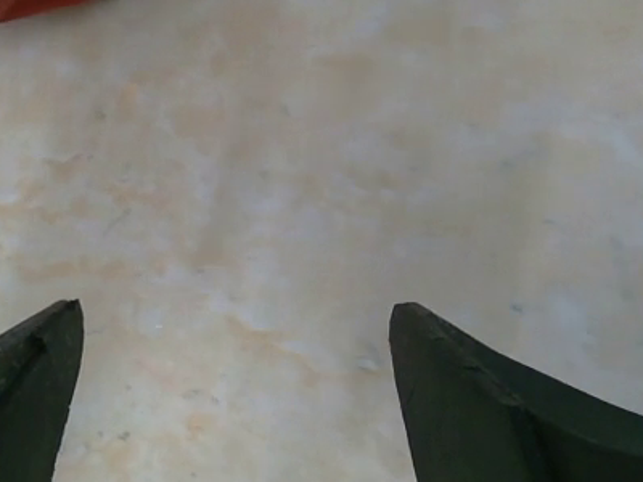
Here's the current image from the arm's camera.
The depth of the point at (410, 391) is 135 millimeters.
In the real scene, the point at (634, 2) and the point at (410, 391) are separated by 196 millimeters, point to point.
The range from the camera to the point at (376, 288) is 269 millimeters.
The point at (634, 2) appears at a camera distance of 250 millimeters.
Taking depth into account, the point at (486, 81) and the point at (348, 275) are 98 millimeters apart.
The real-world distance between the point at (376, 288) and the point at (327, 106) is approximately 84 millimeters.
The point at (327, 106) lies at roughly 285 millimeters from the camera.
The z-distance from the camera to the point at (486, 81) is 264 millimeters.
